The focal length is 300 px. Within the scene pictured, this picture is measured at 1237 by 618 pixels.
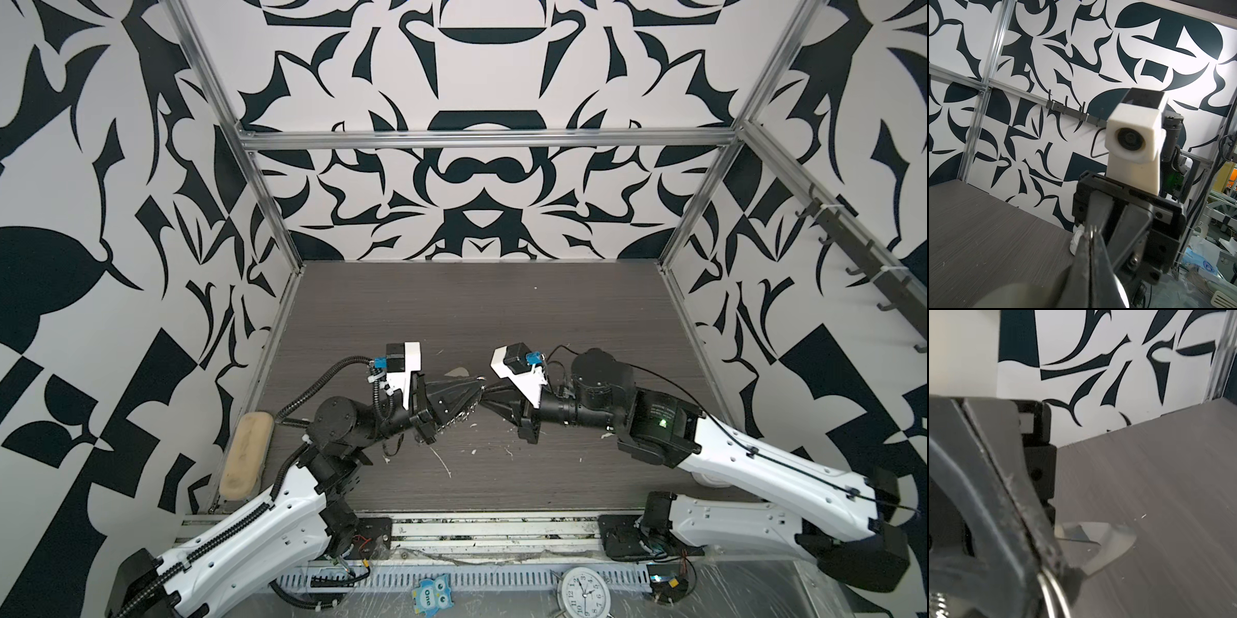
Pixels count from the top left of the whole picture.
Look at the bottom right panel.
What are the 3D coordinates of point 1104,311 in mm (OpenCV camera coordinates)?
(37, -293, 651)

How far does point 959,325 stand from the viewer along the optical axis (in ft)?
0.361

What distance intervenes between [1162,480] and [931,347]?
0.557 metres

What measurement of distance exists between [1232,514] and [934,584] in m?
0.557

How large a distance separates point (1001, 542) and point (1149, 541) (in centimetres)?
47.6

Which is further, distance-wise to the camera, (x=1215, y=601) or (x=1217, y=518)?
(x=1217, y=518)

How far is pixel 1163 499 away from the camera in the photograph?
0.582 m

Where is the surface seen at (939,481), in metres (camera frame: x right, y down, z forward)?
(-0.041, 0.005, 0.080)

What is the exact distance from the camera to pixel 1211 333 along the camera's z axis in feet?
2.611

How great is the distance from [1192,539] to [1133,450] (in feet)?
0.777

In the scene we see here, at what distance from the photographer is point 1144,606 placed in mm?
430

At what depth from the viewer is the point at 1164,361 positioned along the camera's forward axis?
2.582 feet

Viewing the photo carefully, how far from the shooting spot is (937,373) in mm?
114

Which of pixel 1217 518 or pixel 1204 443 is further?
pixel 1204 443

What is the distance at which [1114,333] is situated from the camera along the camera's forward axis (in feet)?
2.257

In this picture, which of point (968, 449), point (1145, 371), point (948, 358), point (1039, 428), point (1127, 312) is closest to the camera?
point (968, 449)

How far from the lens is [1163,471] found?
0.638 metres
